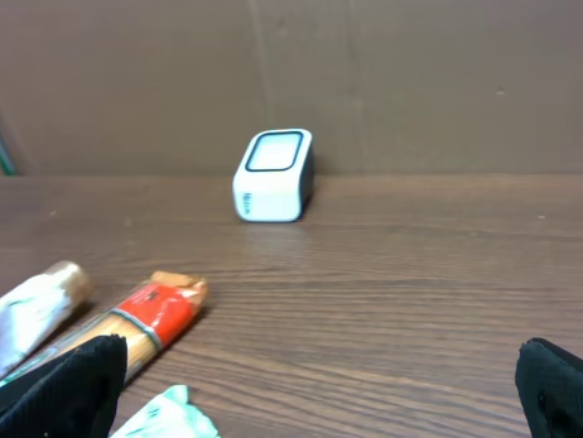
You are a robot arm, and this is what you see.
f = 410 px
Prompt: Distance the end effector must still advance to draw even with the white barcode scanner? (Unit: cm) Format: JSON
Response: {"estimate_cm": 41.8}

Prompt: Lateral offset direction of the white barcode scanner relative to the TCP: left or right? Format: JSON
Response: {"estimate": "left"}

